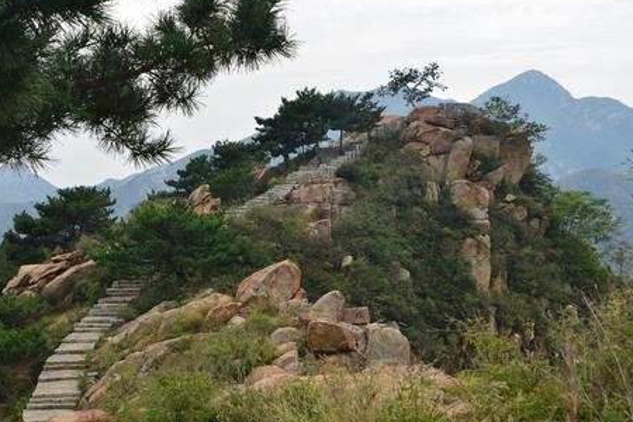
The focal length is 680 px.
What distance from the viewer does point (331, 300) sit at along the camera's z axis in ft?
36.8

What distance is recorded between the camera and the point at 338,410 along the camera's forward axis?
3437mm

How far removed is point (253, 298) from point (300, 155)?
737 inches

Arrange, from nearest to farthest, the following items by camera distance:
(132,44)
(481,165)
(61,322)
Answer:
1. (132,44)
2. (61,322)
3. (481,165)

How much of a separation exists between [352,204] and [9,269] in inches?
416

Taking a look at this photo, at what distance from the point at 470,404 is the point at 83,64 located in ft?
12.2

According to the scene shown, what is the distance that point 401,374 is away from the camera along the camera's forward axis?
4.93 metres

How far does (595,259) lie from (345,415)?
1033 inches

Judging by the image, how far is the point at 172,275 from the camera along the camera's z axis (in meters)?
14.1

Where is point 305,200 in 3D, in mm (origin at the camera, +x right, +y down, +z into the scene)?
(-341, -331, 21273)

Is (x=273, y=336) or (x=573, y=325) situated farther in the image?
(x=273, y=336)

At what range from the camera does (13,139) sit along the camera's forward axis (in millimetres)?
4167

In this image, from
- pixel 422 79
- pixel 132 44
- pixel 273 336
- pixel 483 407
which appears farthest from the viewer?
pixel 422 79

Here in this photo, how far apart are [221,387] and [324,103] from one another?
21.8 meters

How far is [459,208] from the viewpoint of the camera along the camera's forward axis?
77.4 ft

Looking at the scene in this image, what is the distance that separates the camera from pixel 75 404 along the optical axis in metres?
9.80

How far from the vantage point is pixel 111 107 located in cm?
533

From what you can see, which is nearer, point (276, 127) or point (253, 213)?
point (253, 213)

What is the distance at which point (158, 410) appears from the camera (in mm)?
5090

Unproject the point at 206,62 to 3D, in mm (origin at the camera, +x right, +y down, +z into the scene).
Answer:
(-883, -1186, 5364)

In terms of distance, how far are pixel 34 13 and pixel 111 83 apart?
6.26 ft

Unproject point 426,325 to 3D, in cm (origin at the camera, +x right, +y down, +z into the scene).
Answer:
(272, 284, 1700)

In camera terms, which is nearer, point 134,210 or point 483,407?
point 483,407
